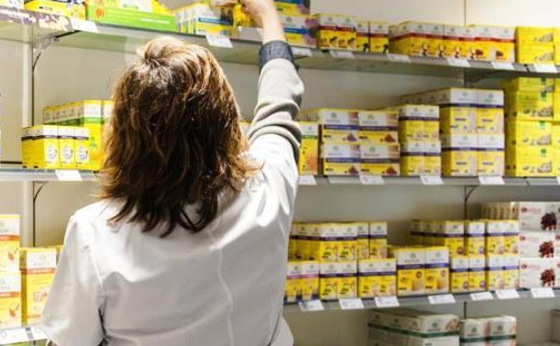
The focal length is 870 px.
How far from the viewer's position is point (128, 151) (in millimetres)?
1869

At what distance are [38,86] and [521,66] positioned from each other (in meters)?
2.42

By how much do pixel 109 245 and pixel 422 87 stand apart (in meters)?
3.41

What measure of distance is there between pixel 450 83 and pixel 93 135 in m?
2.40

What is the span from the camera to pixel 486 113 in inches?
178

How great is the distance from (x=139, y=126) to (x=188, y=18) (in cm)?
201

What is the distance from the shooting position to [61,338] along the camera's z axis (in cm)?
186

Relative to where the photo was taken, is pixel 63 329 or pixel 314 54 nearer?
pixel 63 329

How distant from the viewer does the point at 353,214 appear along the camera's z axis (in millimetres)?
4759

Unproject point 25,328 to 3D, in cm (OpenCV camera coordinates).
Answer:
(-95, 58, 327)

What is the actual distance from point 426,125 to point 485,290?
91cm

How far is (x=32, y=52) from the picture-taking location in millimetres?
3891

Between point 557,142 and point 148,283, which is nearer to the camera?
point 148,283

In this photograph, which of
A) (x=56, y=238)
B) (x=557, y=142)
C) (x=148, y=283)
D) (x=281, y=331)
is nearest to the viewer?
(x=148, y=283)

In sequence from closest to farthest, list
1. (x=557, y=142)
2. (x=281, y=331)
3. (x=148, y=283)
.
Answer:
(x=148, y=283) < (x=281, y=331) < (x=557, y=142)

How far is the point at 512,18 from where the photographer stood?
17.1 feet

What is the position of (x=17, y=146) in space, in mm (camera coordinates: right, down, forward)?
(-1143, -114, 3806)

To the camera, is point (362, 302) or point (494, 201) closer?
point (362, 302)

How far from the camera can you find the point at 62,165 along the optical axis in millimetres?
3419

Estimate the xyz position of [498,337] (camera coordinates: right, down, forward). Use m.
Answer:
(1.15, 0.86, 4.53)

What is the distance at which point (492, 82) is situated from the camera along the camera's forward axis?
5.09 metres

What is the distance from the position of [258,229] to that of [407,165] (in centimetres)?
250

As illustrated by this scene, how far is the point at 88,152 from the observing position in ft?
11.4
